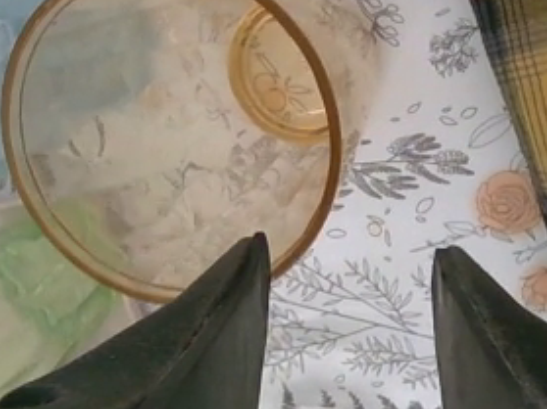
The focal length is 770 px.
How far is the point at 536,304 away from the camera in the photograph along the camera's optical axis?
31.0 centimetres

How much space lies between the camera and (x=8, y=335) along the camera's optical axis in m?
0.275

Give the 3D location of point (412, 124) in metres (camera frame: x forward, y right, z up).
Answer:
(0.302, 0.056, 0.032)

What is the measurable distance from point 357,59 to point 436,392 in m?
0.148

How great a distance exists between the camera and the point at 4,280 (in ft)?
0.942

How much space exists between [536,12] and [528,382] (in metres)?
0.200

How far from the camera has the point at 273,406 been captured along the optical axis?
359mm

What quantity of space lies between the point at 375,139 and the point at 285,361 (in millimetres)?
110

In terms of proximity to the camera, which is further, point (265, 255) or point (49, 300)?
point (49, 300)

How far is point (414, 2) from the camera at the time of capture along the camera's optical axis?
28.8 centimetres

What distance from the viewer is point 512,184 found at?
29.8cm

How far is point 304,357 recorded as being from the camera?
0.347 metres

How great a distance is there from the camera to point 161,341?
0.097m

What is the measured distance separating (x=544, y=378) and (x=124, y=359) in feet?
0.153

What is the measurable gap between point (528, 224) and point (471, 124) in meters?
0.047

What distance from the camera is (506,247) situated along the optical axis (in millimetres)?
306

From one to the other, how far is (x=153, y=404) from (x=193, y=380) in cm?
1.2

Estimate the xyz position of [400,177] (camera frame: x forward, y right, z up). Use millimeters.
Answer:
(310, 52, 11)

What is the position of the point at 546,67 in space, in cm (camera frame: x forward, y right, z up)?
(25.3, 9.3, 4.7)
